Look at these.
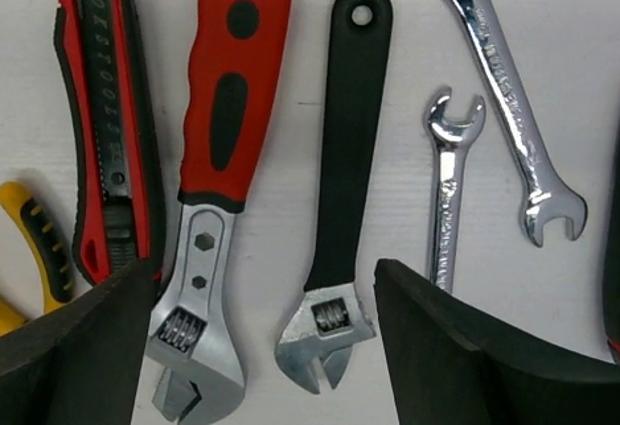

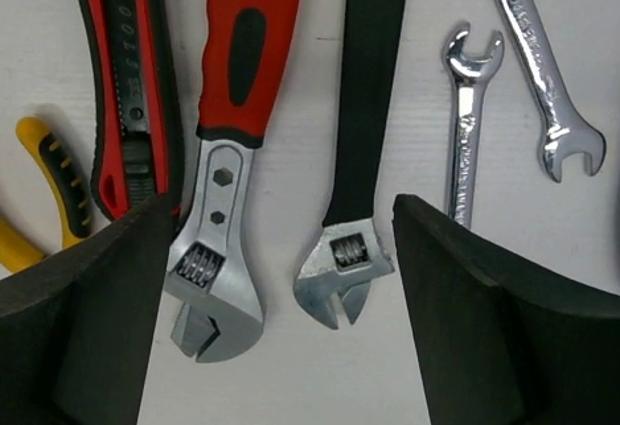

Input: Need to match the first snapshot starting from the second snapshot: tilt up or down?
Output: up
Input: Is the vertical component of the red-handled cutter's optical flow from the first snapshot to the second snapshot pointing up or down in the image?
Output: up
